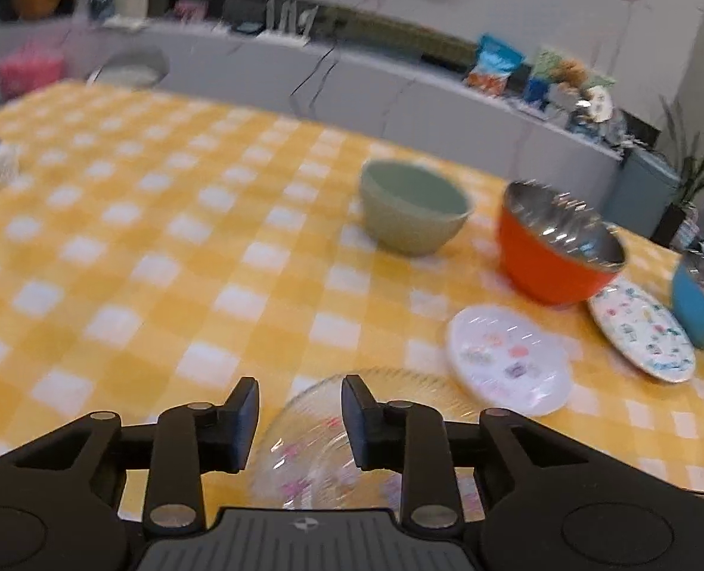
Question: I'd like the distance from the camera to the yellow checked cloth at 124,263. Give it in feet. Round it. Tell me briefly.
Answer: The camera is 1 ft from the yellow checked cloth at 124,263.

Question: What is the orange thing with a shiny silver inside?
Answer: A metal bowl.

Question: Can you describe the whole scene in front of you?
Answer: My two black gripper fingers are open above a table covered in a yellow and white checked cloth. On the right side of the table are a pale green bowl, an orange bowl, part of a blue bowl and some patterned plates, with a clear plate near my fingers. Behind the table is a pale counter with packets and other items on it, and there is a grey bin and a plant at the right.

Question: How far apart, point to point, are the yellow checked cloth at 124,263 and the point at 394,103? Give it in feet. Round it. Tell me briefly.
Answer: approx 5 ft

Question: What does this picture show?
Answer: Several bowls and plates sit on a table with a yellow and white checked covering, with my black gripper in the foreground.

